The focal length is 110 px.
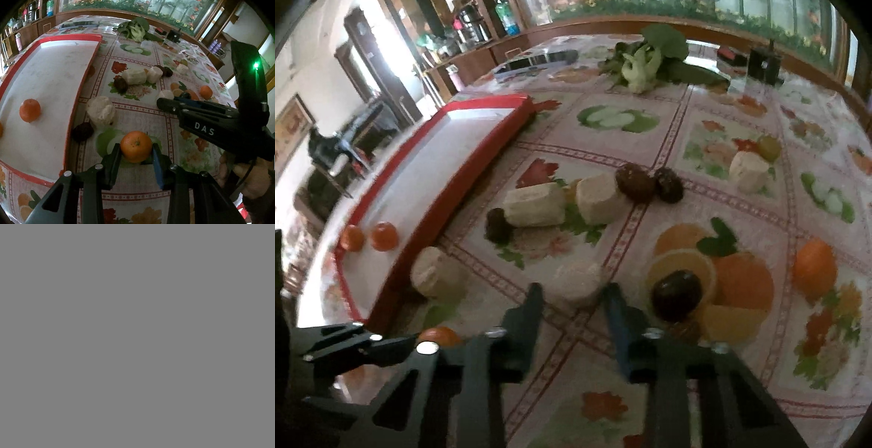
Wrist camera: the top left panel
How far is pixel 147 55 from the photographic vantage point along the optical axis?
248 mm

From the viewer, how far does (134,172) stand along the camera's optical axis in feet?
0.369

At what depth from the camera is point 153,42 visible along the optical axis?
1.035ft

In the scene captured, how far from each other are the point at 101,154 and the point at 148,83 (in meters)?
0.145

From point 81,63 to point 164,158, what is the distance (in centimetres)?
20.3

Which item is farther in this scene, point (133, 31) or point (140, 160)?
point (133, 31)

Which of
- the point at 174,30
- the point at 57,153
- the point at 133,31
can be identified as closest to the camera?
the point at 57,153

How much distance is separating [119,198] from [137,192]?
23mm

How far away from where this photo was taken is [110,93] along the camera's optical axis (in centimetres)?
15.7

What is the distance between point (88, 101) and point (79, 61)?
0.119 meters

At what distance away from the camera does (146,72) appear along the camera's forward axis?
0.690 feet

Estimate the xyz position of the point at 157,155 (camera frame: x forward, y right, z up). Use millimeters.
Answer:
(91, 18, -40)

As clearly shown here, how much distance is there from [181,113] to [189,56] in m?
0.411

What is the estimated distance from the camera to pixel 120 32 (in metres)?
0.292

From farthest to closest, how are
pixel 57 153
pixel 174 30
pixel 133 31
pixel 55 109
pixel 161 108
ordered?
pixel 174 30 → pixel 133 31 → pixel 161 108 → pixel 55 109 → pixel 57 153

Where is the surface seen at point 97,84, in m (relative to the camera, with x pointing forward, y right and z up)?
(0.158, -0.064, 0.044)

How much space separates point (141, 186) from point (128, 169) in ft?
0.092

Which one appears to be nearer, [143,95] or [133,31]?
[143,95]

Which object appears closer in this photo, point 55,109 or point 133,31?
point 55,109

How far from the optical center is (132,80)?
0.162 m

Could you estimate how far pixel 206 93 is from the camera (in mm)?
227

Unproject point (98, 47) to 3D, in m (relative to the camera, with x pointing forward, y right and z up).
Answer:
(0.170, -0.075, 0.126)

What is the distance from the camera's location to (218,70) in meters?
1.217
